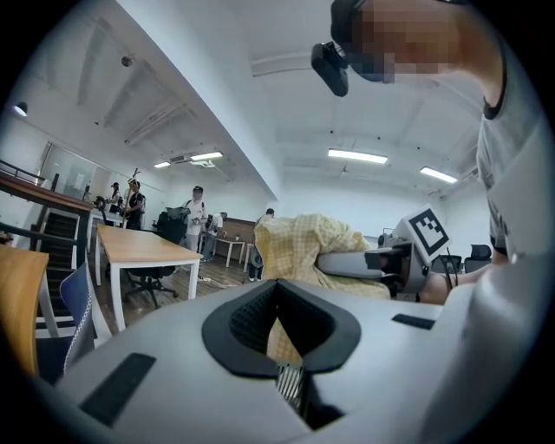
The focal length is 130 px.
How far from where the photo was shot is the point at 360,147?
239.9 cm

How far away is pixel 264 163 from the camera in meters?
2.256

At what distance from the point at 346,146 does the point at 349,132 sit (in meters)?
0.419

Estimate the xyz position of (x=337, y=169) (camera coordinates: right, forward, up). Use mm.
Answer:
(1600, 3086, 1289)

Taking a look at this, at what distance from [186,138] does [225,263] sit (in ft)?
12.075

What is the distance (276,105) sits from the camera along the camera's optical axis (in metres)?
1.890

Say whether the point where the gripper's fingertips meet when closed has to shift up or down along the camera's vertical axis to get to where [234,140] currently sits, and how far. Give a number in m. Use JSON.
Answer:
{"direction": "up", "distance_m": 0.988}

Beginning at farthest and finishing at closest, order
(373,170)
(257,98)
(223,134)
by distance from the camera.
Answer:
(373,170), (257,98), (223,134)

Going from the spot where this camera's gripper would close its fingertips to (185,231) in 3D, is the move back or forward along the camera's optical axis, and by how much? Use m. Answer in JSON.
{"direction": "forward", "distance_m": 1.329}

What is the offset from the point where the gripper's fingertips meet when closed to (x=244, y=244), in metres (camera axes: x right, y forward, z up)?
(-0.908, 3.579, -0.698)

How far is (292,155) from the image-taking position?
3.150 metres

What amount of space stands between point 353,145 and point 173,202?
6.305m

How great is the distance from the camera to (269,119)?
6.855ft

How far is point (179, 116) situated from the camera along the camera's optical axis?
6.887 ft

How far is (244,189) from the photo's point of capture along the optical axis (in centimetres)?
401.2

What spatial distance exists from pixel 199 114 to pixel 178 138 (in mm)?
3035

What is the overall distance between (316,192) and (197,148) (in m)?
3.678

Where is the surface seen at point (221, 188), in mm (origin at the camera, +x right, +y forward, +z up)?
(-1846, 4186, 1038)

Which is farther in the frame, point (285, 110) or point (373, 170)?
point (373, 170)

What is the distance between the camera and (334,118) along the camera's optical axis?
6.304 feet

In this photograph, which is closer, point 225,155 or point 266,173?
point 266,173

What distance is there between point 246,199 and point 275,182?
4.296 ft

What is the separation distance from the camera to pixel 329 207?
10.754ft

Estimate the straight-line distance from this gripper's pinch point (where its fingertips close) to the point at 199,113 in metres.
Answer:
1.563

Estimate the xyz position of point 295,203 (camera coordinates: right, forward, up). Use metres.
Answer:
(0.519, 3.482, 0.428)

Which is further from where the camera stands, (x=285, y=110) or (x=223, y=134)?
(x=285, y=110)

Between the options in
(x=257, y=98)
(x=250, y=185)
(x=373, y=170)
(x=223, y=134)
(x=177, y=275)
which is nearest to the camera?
(x=223, y=134)
